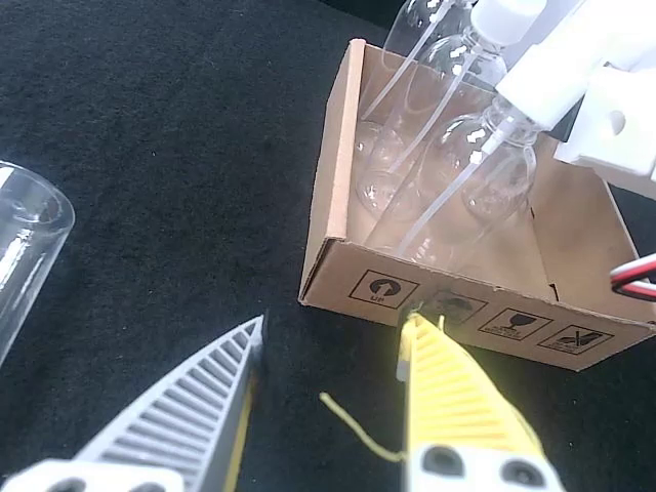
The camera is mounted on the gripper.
If I'm looking through this camera, how far away is the short yellowish scrap near (354, 424)? I need it in millimetres. Looks like 187 mm.
Need depth of the box near (461, 297) from the camera. I need it in millimetres. 192 mm or so.
From where this photo was taken, how far away is the surface at (474, 290)? I need it in millimetres. It's about 187 mm away.
Estimate the camera's range to the surface at (363, 467). I need it in millimetres. Roughly 179 mm from the viewpoint.
Give me the range from the camera to the surface at (18, 278). I need it in millimetres. Its depth is about 170 mm.
For the log: distance between the short yellowish scrap near (354, 424) and the surface at (212, 85)? I need it in millimetres. roughly 202 mm
Quick one: depth of the surface at (212, 85)? I need it in millimetres. Estimated at 275 mm.
Judge whether the surface at (334, 412) lies more than 100 mm away from the camera. Write 1 for yes and 0 for no. 1
